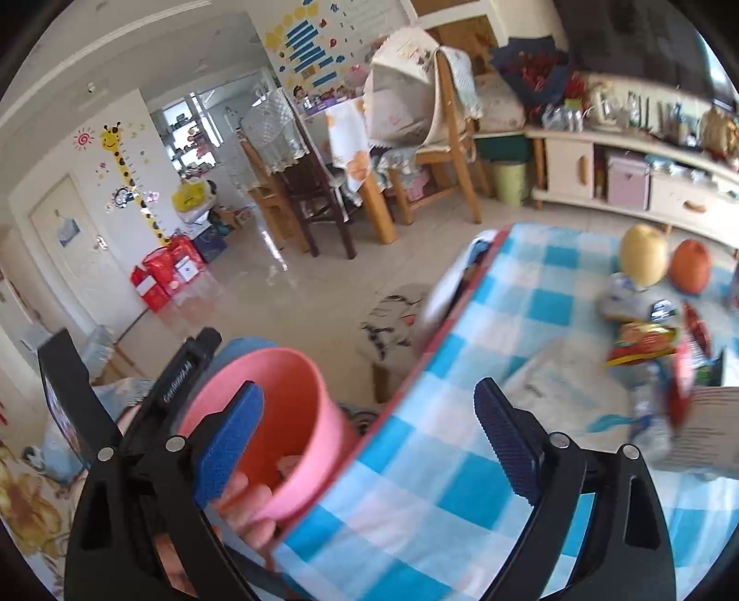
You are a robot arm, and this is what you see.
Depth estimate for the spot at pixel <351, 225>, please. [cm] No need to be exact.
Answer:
187
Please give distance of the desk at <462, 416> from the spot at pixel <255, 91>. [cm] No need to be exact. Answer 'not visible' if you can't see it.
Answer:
553
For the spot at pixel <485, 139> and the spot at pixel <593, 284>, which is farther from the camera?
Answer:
spot at pixel <485, 139>
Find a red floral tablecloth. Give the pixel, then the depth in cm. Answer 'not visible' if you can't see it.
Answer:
not visible
